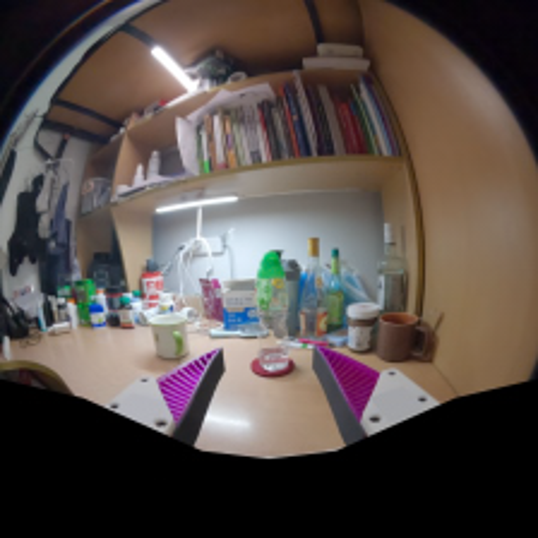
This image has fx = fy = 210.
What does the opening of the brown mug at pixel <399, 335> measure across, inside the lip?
8.9 centimeters
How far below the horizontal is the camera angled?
3 deg
